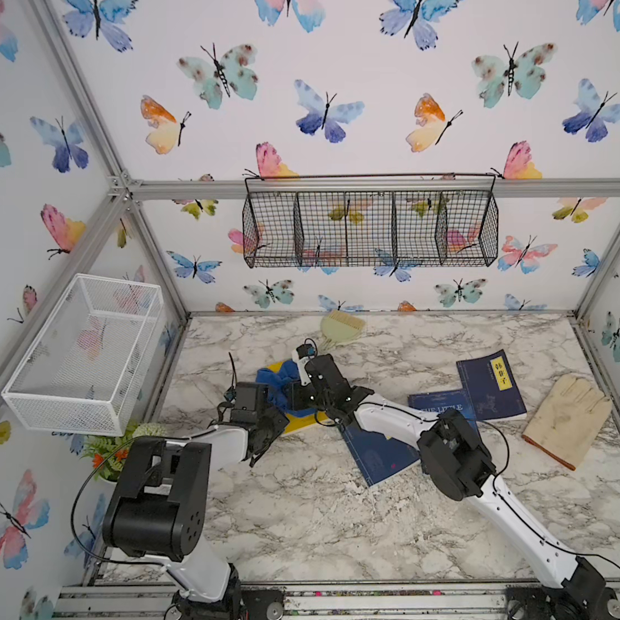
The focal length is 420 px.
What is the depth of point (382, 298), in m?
1.239
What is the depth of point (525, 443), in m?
0.969
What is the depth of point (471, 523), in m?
0.859
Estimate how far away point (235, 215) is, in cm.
90.2
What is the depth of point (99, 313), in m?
0.813
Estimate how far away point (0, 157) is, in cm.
66.9
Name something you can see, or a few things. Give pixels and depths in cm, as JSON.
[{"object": "dark blue horse-cover book", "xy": [488, 382], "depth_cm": 106.9}, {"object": "green scrub brush", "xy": [338, 327], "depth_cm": 120.3}]
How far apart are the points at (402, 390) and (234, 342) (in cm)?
48.8
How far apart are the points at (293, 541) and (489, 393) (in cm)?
57.0
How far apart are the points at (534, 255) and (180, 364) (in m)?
0.997
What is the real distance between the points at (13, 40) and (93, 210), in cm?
29.0
